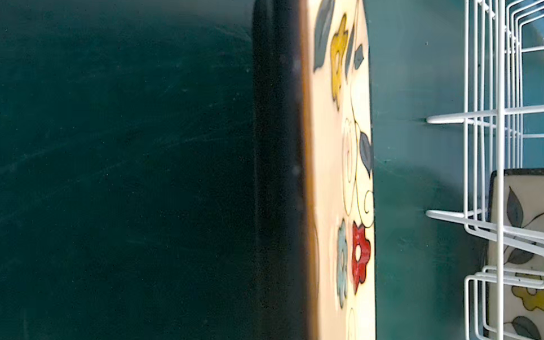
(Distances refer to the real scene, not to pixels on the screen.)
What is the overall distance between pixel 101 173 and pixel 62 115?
0.021m

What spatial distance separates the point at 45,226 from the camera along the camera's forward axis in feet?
0.379

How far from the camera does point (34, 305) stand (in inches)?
4.51

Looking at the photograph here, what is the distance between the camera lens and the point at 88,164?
0.123 m

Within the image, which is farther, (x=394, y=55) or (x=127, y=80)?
(x=394, y=55)

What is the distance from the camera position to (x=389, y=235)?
10.79 inches

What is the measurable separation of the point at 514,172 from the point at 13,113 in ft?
1.242

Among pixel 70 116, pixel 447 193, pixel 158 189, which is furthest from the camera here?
pixel 447 193

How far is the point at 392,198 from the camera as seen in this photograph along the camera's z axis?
0.903ft

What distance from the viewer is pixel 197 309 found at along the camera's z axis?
156 mm

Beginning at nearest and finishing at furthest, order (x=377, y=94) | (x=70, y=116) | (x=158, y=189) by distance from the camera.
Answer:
(x=70, y=116) < (x=158, y=189) < (x=377, y=94)

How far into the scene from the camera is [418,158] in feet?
1.002

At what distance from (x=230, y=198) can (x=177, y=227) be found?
27mm

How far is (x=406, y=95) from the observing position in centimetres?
28.7

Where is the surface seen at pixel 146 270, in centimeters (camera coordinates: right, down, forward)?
(-4.5, 3.4, 13.9)

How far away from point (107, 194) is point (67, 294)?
0.099ft

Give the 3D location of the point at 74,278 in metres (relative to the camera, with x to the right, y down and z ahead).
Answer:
(-0.062, 0.031, 0.122)

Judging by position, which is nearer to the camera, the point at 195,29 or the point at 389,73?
the point at 195,29

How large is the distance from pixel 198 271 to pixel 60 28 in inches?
3.74

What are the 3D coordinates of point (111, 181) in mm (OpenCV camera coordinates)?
(-54, 3, 129)

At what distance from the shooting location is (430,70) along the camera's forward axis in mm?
317

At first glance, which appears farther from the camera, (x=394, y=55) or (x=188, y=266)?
(x=394, y=55)
